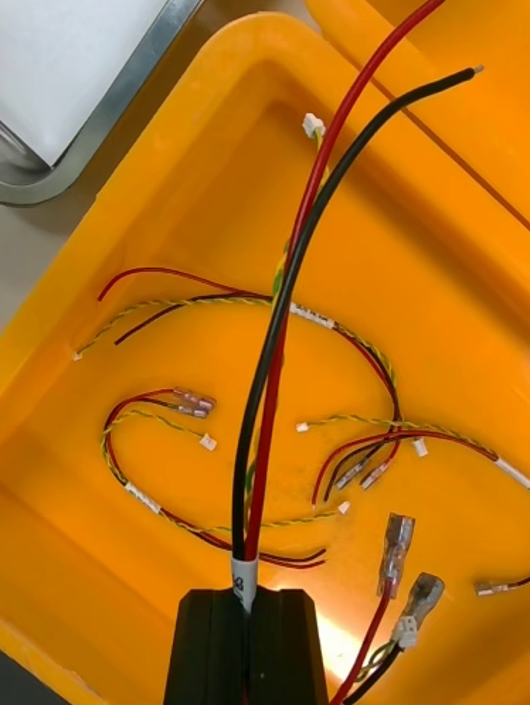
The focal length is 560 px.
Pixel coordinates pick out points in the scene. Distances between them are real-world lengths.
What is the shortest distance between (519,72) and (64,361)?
25.4 cm

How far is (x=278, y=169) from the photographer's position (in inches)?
10.13

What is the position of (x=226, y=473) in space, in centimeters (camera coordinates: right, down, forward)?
(-2.1, 6.6, 30.7)

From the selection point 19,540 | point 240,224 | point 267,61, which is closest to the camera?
point 267,61

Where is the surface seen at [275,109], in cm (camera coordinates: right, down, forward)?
(0.5, -10.9, 24.8)

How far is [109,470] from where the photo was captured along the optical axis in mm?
316

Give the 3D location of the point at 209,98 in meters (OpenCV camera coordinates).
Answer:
(-0.019, -0.088, 0.189)

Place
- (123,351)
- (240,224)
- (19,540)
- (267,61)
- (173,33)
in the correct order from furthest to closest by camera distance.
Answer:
(19,540), (123,351), (240,224), (173,33), (267,61)

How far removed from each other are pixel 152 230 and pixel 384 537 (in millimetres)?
200

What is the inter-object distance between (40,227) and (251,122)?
12.1 cm

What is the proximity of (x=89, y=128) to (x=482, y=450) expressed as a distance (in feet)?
0.78

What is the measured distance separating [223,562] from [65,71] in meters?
0.27

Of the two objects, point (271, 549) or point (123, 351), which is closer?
point (123, 351)

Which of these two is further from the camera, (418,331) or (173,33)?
(418,331)

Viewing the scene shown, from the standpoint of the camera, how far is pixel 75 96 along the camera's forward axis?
255mm

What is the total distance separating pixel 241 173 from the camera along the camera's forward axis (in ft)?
0.85

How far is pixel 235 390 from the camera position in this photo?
11.45 inches

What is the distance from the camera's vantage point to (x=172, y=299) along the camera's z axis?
0.921 ft

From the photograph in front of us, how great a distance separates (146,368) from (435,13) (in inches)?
8.32

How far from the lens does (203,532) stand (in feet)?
1.05

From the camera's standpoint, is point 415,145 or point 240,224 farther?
point 240,224

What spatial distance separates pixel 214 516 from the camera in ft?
1.04

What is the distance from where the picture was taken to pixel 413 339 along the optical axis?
0.897ft
